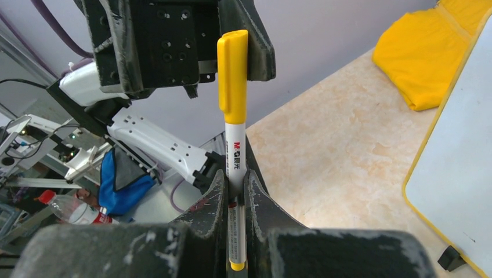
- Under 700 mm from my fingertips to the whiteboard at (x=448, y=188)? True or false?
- true
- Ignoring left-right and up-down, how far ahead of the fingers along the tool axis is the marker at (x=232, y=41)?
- The marker at (x=232, y=41) is 2.0 cm ahead.
